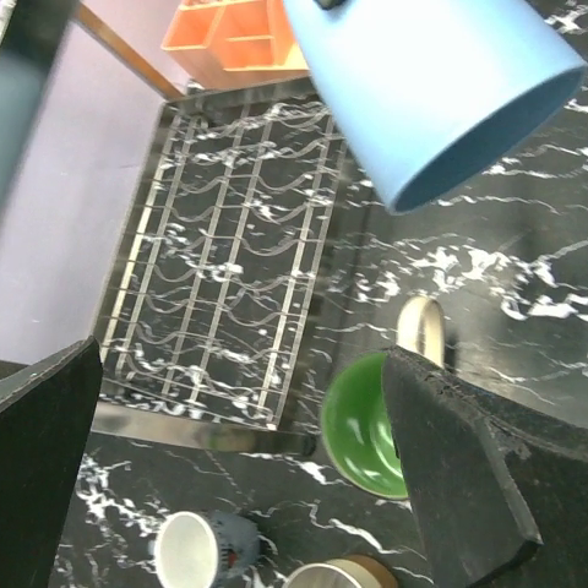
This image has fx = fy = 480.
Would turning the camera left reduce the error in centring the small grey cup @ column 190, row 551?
Yes.
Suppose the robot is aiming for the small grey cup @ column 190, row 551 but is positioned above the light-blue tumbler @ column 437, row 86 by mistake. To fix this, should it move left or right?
Left.
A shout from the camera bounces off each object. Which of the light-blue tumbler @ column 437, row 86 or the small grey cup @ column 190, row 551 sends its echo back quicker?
The light-blue tumbler.
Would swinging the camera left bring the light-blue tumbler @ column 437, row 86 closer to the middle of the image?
No.
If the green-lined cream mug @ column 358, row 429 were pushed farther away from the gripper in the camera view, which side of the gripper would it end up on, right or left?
Right.
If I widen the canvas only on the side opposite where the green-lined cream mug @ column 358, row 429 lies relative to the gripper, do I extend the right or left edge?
Left.
